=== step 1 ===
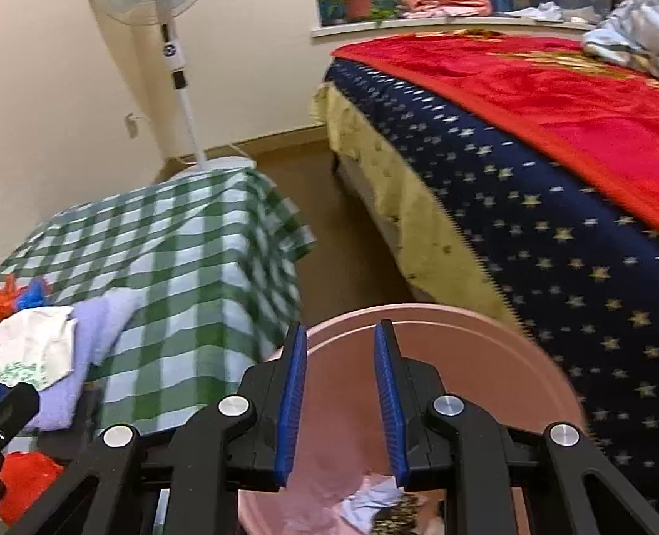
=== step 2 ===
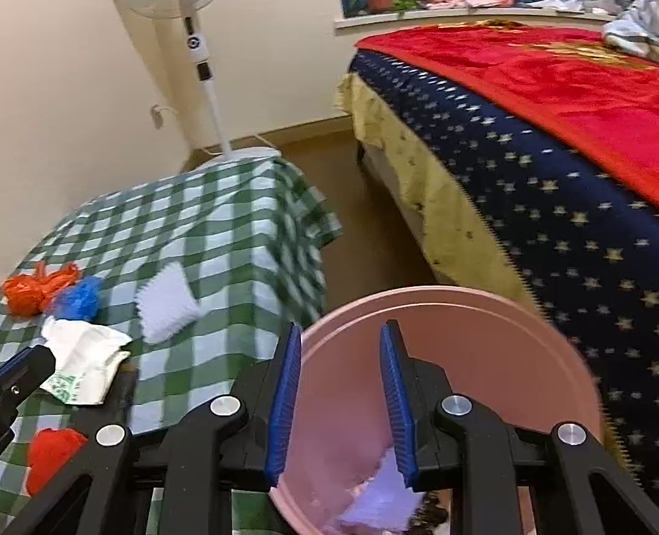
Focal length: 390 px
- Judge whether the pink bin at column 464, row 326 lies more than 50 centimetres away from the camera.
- no
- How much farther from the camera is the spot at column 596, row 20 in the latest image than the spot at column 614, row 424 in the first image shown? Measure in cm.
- 116.0 centimetres
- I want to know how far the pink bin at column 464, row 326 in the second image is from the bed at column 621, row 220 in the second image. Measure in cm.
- ~18.1 centimetres
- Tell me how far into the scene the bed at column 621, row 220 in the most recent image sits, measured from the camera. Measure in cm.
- ~18.7 centimetres
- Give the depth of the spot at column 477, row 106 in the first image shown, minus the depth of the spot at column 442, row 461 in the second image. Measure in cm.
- 27.8 centimetres
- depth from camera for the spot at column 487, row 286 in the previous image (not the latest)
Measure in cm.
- ~33.3 centimetres
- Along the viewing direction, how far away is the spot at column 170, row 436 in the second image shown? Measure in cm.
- ~7.3 centimetres
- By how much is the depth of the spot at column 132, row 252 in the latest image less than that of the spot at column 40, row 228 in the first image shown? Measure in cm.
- 11.8 centimetres
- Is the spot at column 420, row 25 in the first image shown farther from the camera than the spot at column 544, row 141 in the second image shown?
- yes
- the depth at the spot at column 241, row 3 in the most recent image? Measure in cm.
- ~124.1 centimetres
